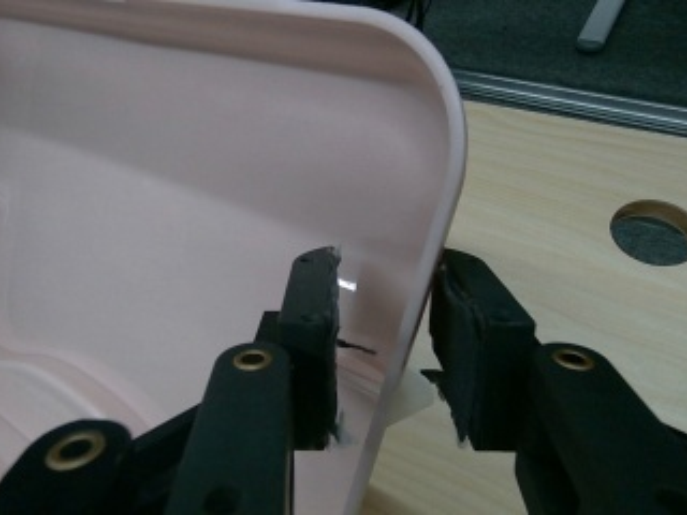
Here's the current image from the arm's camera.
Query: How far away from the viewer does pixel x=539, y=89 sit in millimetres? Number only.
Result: 1272
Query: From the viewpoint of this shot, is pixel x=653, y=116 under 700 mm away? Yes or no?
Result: No.
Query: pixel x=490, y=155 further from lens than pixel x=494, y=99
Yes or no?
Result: No.
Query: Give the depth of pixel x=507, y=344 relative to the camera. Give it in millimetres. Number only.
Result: 75
